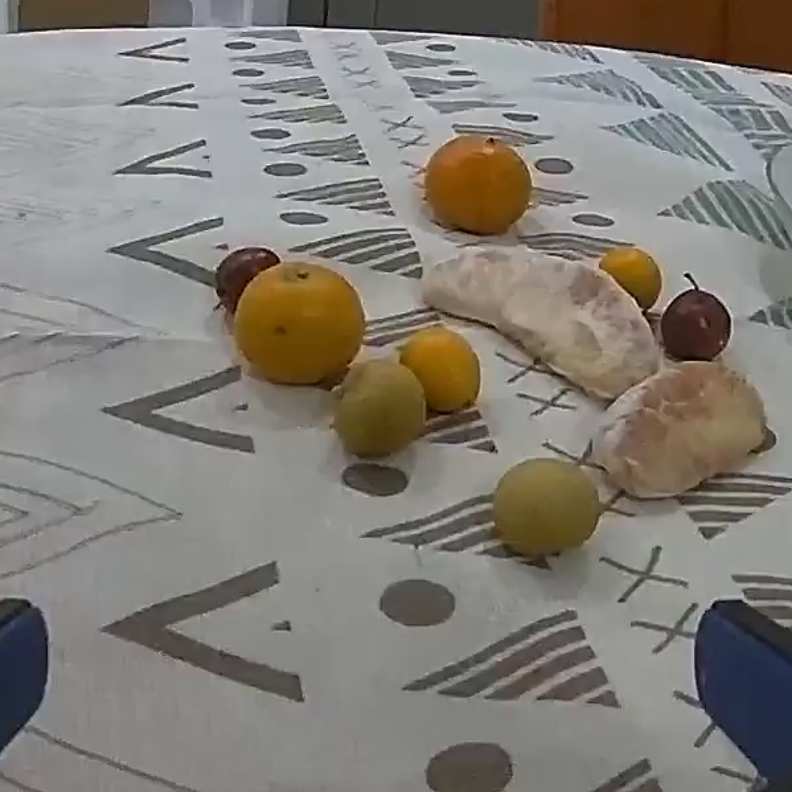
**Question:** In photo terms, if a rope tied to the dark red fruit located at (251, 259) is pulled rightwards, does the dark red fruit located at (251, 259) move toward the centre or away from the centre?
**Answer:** toward the centre

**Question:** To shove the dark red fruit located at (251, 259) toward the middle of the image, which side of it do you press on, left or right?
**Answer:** left

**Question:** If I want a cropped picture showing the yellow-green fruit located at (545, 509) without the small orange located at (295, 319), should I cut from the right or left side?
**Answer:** left

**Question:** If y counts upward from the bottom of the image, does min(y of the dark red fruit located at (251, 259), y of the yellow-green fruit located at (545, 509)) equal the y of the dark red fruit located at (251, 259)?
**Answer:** no

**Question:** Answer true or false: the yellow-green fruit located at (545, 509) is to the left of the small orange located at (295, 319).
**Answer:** false

